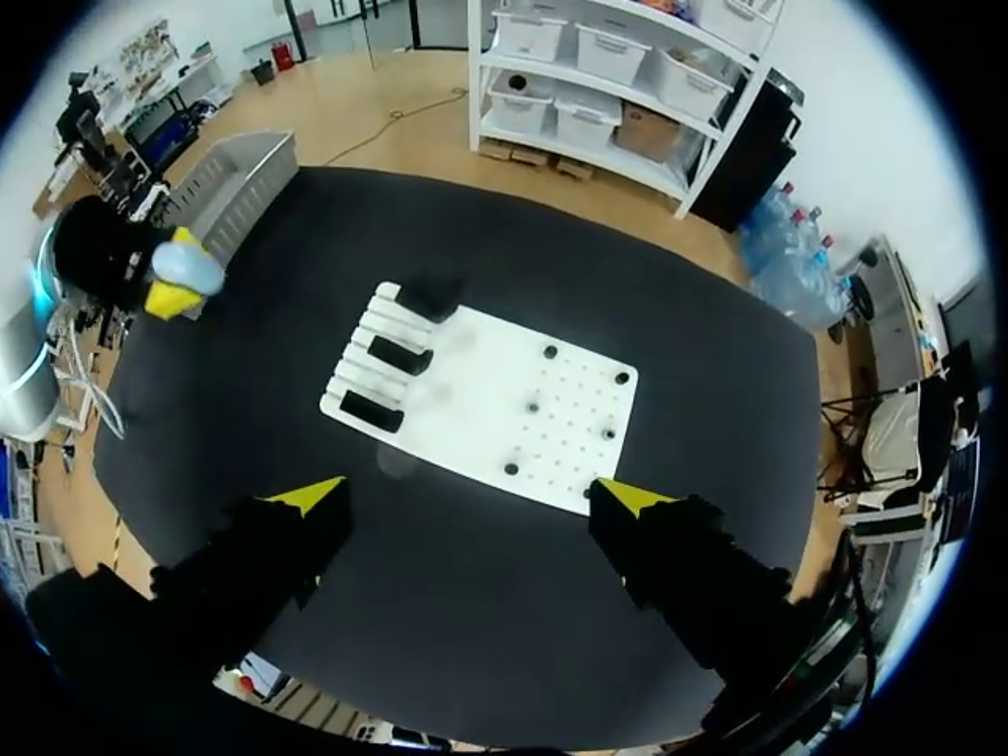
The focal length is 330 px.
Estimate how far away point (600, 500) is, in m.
0.095
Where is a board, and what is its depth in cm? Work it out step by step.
Pixel: (536, 427)
Edges: (454, 472), (507, 322)
Size in the image = sqrt((507 - 454)^2 + (472 - 322)^2) = 159 px
True size: about 15.7 cm
Depth = focal length * true size / size in the image = 330 * 15.7 / 159 = 32.6 cm
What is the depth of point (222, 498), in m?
0.272
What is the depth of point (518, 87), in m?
1.020
